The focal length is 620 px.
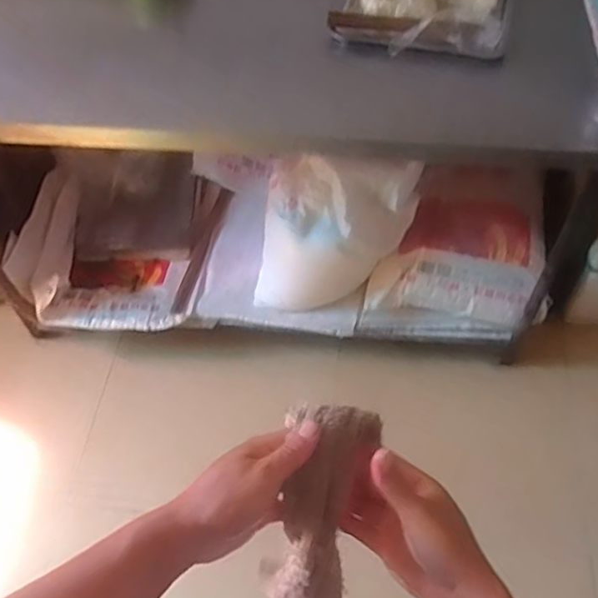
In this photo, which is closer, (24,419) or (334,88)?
(334,88)

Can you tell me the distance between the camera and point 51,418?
1677 mm

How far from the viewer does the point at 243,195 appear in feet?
5.90

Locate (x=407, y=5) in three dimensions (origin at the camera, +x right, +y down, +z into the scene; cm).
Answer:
(20.4, -54.8, 117.9)

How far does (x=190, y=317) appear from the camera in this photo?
62.42 inches

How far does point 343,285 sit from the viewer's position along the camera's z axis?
1.46 metres

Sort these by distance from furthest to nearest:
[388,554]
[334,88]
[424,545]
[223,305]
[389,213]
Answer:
[223,305] > [389,213] > [334,88] > [388,554] > [424,545]

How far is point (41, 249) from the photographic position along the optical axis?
1.67 metres

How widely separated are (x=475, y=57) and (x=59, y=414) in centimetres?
132.7

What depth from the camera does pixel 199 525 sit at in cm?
39.3

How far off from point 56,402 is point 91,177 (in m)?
0.64

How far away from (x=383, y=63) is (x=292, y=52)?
18.6 cm

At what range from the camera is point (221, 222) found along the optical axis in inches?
69.35

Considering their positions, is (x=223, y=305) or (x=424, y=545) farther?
(x=223, y=305)

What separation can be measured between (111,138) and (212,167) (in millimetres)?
666

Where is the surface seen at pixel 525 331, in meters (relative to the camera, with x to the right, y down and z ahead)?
(0.562, 0.081, 1.518)

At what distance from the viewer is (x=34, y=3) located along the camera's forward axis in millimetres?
1339

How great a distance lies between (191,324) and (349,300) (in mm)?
406

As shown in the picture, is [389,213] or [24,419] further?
[24,419]

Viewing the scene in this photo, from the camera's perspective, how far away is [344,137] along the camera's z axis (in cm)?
124.9

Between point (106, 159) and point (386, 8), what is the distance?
92.0cm

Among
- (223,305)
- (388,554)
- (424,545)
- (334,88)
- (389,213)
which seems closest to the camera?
(424,545)

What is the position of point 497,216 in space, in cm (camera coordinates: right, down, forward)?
(47.9, -19.9, 149.2)
